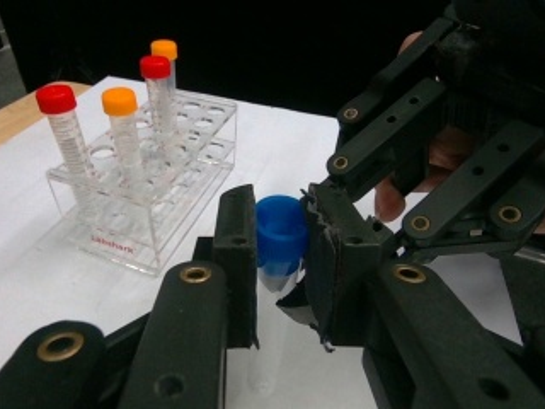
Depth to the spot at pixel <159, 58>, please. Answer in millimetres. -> Approximately 261 mm
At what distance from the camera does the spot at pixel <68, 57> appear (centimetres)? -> Approximately 129.4 cm
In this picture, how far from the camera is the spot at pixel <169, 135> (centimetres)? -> Approximately 29.0 cm
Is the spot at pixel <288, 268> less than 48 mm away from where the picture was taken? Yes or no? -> No
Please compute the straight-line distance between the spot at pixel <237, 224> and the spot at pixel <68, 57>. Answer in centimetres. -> Approximately 151.8 cm
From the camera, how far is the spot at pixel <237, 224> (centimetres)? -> Approximately 8.2 cm
